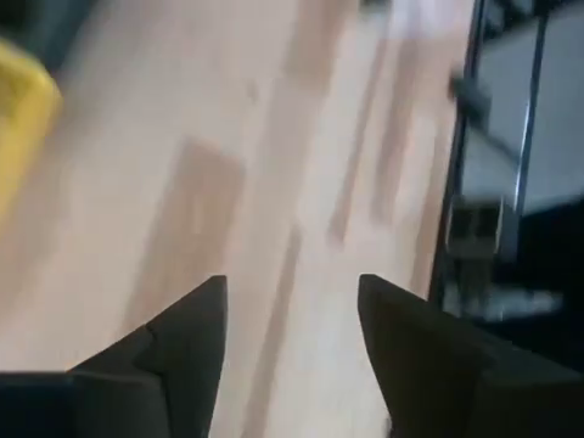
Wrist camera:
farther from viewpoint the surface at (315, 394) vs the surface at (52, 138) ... The surface at (315, 394)
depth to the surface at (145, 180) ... 22.2 cm
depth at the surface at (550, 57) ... 207.9 cm
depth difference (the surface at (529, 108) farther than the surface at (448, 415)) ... 191.5 cm
